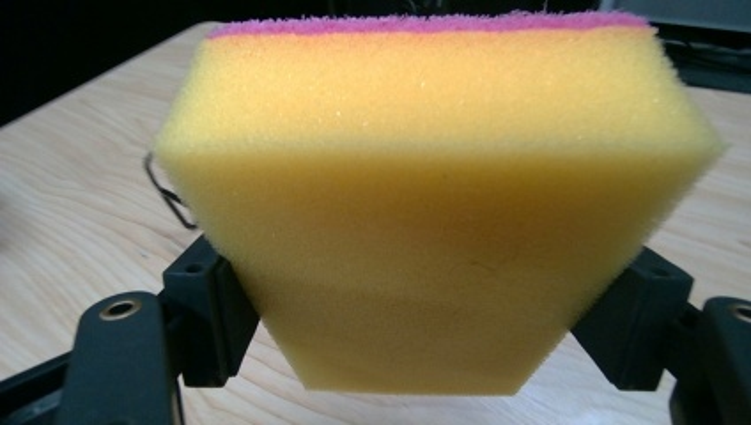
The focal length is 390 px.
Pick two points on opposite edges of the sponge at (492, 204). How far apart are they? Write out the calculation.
True size ~ 5.8 cm
Endpoints: (193, 212), (675, 200)
Size in pixels = sqrt((675 - 193)**2 + (212 - 200)**2) = 482 px
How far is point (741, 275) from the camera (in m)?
0.21
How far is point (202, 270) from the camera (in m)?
0.06
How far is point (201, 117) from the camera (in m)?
0.04
